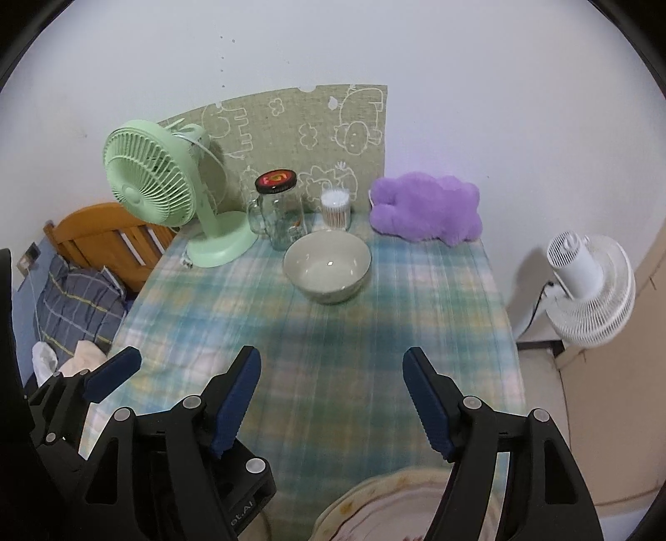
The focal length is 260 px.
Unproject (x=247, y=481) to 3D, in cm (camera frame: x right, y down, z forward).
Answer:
(-2.6, 6.1, 5.9)

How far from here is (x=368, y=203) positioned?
0.524 meters

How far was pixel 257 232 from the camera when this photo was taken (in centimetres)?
45.6

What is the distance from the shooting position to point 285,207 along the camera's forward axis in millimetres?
403

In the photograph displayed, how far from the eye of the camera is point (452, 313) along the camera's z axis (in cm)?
36.0

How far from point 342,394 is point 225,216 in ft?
1.501

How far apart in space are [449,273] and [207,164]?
0.540 m

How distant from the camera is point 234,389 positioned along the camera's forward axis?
0.276ft

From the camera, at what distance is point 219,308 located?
399mm

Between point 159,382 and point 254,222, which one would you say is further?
point 254,222

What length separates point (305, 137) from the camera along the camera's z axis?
0.429 m

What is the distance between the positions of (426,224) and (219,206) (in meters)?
0.472

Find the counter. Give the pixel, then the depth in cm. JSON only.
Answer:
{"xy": [437, 300], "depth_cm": 37.9}

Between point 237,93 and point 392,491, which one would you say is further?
point 237,93

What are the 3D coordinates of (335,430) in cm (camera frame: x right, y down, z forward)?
(0.6, 17.2, 27.0)

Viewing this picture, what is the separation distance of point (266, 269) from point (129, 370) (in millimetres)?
334

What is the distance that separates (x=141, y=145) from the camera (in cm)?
23.6

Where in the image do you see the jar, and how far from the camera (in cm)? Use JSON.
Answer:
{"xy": [280, 210], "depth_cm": 40.5}

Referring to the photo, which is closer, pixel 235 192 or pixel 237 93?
pixel 237 93
